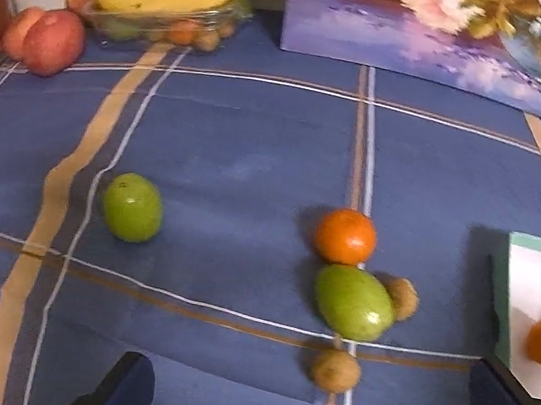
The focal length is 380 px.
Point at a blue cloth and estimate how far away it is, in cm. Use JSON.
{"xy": [255, 137], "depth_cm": 29.6}
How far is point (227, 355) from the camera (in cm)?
21.1
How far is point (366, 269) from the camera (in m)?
0.250
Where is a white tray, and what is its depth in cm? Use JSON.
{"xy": [540, 276], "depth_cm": 26.3}
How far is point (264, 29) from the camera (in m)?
0.391
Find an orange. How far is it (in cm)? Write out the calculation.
Position in the image: (344, 234)
Opposite edges: (315, 232), (375, 240)
Span in the image = sqrt((375 - 315)^2 + (240 - 232)^2) = 61 px
True span: about 3.8 cm
Depth = focal length * true span / span in the image = 380 * 3.8 / 61 = 23.7 cm
